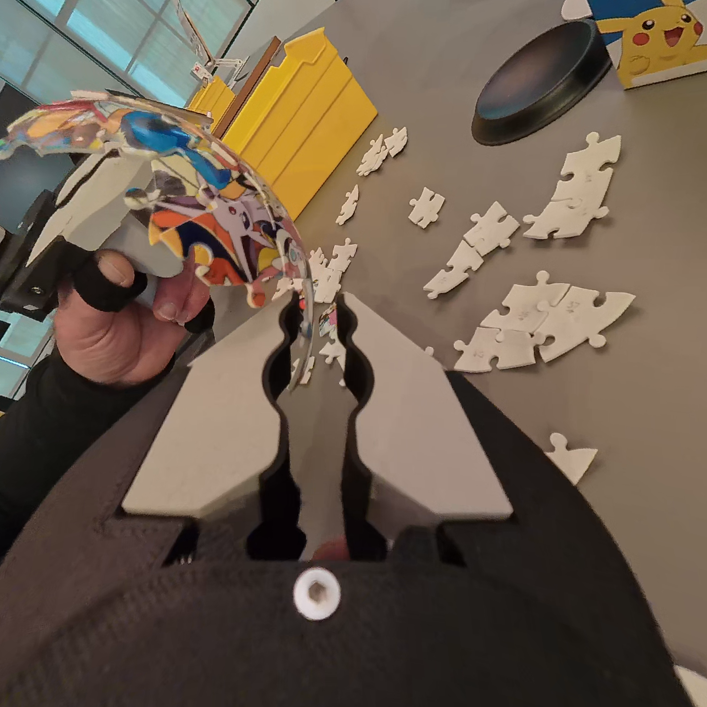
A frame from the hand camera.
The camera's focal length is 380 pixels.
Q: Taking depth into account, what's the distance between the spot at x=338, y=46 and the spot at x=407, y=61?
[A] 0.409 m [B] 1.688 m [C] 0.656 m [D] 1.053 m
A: A
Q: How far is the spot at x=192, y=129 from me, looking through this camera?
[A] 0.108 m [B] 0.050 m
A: A
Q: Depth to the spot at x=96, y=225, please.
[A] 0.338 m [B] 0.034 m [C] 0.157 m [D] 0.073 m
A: C
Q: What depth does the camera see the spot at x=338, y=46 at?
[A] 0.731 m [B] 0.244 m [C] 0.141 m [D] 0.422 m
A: A
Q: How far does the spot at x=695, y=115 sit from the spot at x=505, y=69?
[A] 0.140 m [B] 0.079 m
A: A
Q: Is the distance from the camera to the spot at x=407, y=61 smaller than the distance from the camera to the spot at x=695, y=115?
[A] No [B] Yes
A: A
